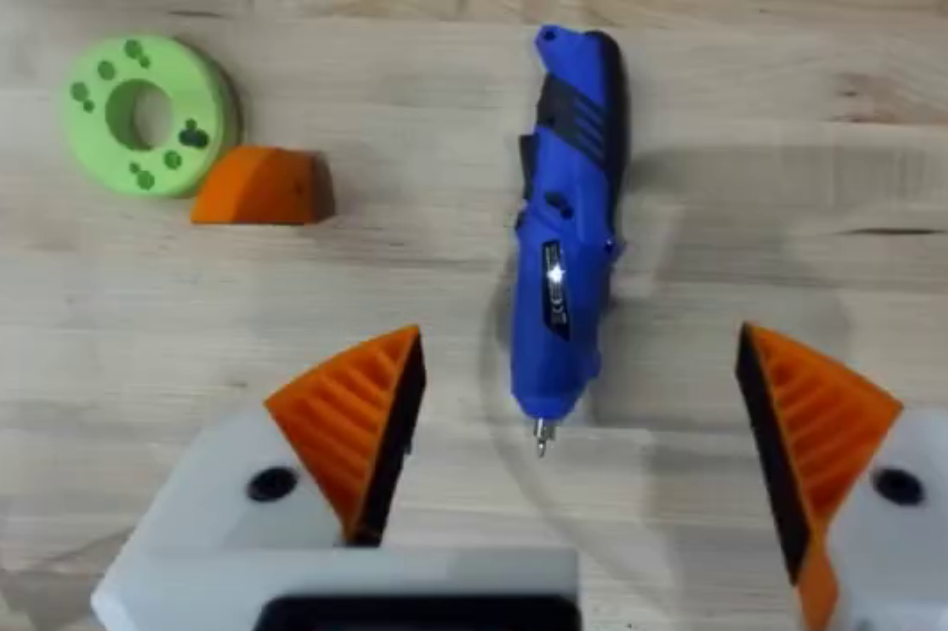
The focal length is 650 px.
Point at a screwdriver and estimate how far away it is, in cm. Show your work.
Location: (568, 240)
Endpoints: (516, 237), (619, 244)
Span in pixels = sqrt((619 - 516)^2 + (244 - 237)^2) = 103 px
Physical span: about 5.4 cm
Depth = focal length * physical span / span in pixels = 650 * 5.4 / 103 = 34.1 cm
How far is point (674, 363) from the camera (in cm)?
37.7
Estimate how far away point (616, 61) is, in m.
0.33
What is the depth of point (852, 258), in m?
0.36
